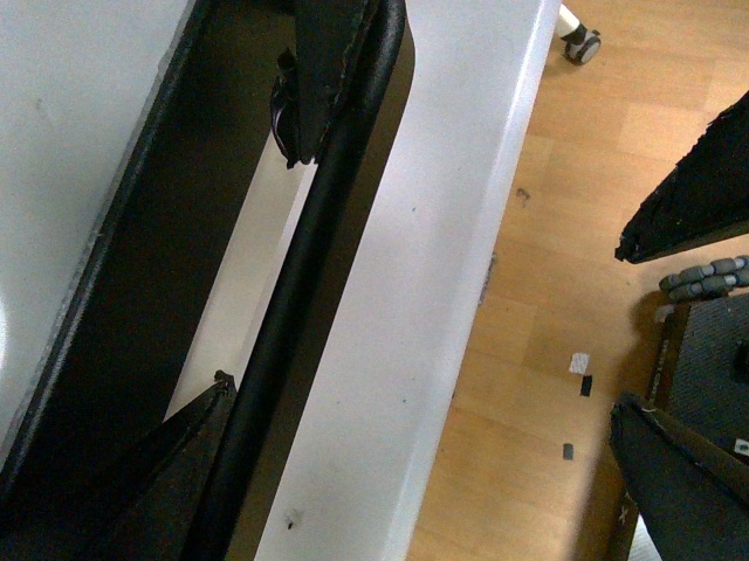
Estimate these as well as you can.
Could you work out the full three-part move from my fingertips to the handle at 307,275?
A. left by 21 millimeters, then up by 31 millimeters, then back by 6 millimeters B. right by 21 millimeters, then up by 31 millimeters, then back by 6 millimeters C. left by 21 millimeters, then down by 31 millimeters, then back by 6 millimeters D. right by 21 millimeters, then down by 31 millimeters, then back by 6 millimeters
A
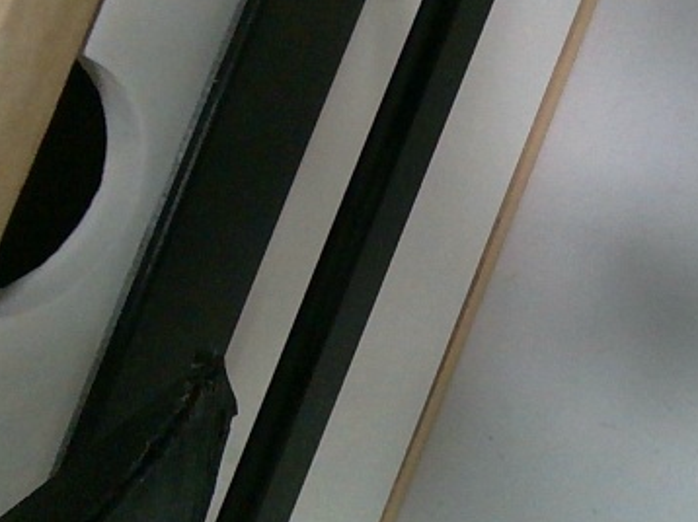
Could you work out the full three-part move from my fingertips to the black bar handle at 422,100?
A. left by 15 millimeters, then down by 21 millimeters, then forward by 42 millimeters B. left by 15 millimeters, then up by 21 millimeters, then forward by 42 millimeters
B
